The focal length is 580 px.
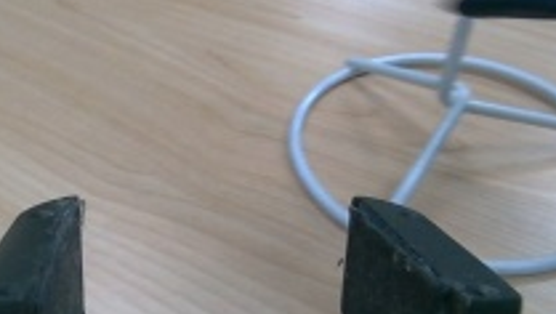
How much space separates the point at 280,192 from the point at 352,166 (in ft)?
0.116

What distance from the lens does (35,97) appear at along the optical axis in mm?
285

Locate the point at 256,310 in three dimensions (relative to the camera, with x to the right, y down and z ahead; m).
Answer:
(-0.008, 0.054, 0.201)

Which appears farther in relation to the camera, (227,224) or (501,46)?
(501,46)

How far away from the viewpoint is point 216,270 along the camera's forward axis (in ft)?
0.697

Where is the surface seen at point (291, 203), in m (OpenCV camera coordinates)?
(0.004, 0.019, 0.240)

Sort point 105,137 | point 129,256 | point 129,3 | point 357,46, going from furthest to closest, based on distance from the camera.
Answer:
1. point 129,3
2. point 357,46
3. point 105,137
4. point 129,256

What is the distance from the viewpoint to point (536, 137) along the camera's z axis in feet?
0.918

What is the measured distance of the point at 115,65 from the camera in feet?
1.014

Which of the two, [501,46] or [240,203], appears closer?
[240,203]

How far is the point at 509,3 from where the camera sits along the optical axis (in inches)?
5.39

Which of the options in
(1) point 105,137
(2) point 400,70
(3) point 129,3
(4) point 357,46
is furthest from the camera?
(3) point 129,3

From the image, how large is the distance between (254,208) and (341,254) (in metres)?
0.039

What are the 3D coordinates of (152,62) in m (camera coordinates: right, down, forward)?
(-0.068, -0.051, 0.312)

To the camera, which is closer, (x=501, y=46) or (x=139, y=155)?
(x=139, y=155)

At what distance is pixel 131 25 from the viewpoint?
34.0 cm

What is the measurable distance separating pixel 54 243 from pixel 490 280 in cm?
5.8

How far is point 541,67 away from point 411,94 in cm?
7.0

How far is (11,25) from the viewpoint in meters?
0.337

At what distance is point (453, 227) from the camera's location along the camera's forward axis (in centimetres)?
23.7

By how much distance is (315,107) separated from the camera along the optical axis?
0.944 ft

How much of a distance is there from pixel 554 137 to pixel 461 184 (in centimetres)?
5.5

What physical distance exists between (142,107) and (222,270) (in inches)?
4.22
